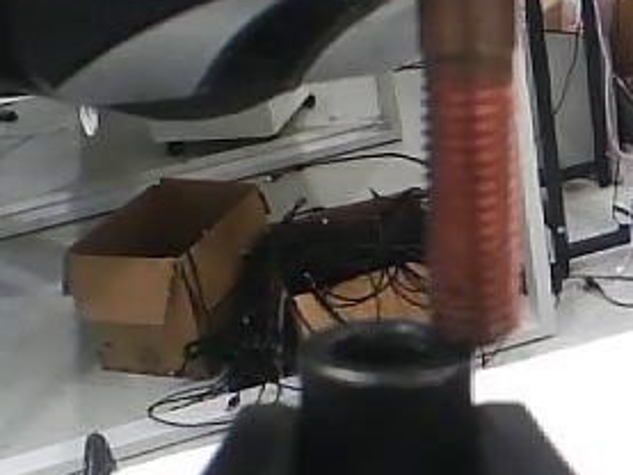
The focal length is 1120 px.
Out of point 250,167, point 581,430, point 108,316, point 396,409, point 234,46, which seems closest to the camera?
point 396,409

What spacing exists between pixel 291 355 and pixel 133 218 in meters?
0.52

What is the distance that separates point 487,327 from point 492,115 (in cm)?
2.1

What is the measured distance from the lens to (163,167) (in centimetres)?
320.5

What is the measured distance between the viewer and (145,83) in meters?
0.15

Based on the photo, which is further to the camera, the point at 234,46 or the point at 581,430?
the point at 581,430

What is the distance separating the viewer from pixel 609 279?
224.1cm

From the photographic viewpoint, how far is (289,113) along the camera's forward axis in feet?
11.12

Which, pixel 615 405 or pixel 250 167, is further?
pixel 250 167

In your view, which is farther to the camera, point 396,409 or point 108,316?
point 108,316

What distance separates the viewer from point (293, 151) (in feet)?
10.19

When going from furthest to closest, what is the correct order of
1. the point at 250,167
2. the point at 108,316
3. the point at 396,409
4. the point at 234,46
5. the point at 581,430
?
the point at 250,167 > the point at 108,316 > the point at 581,430 > the point at 234,46 > the point at 396,409

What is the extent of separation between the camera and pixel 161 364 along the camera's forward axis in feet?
7.37

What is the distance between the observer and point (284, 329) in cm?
209.6

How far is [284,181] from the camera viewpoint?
9.757ft

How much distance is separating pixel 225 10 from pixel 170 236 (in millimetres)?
2295

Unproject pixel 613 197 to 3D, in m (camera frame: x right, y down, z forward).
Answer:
(0.677, -0.091, 2.521)

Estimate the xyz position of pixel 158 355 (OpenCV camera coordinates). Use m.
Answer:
(-0.306, 0.228, 2.232)

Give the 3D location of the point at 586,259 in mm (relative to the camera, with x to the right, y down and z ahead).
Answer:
(566, 46, 2329)

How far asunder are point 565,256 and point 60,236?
1390 mm

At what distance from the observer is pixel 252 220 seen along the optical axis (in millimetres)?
2347

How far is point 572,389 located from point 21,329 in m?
2.01

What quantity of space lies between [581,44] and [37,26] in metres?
2.46
